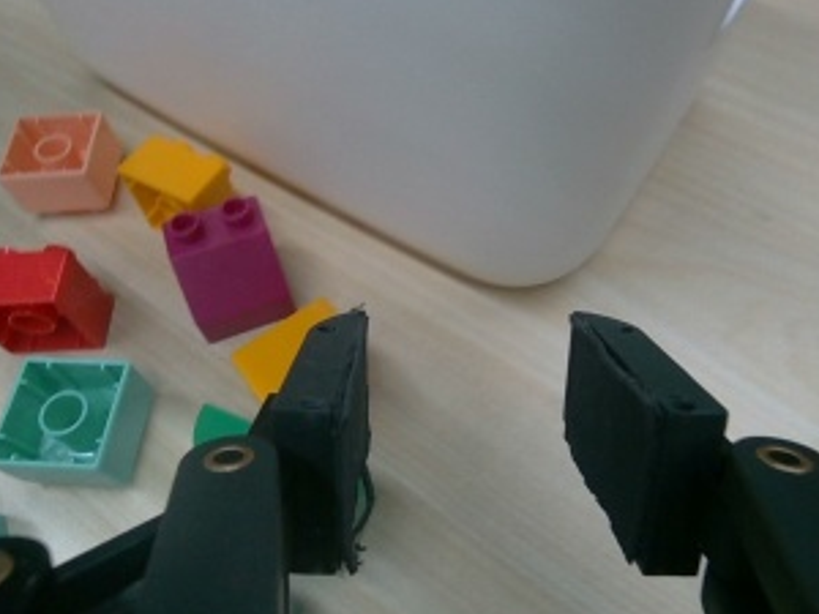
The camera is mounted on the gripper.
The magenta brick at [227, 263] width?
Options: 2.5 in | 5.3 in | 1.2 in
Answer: 1.2 in
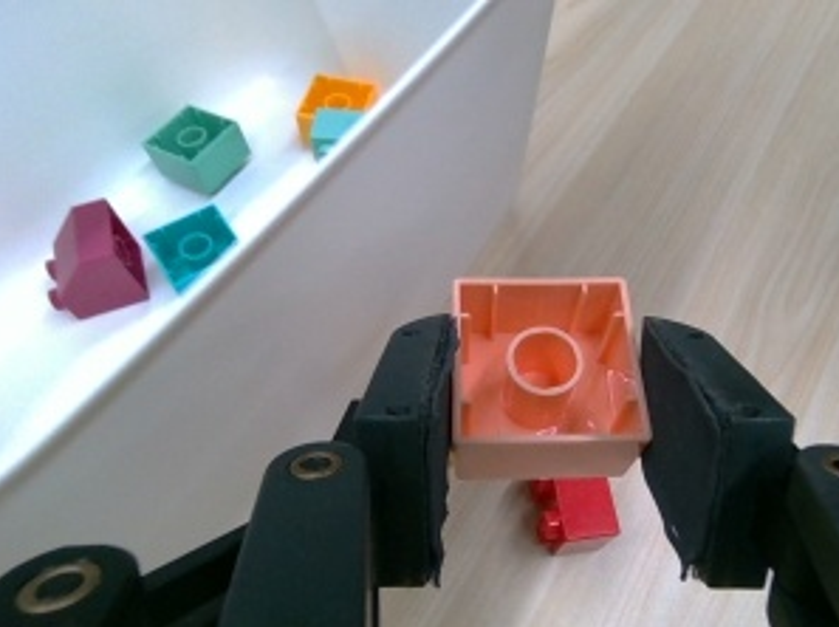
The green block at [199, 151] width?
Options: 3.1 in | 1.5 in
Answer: 1.5 in
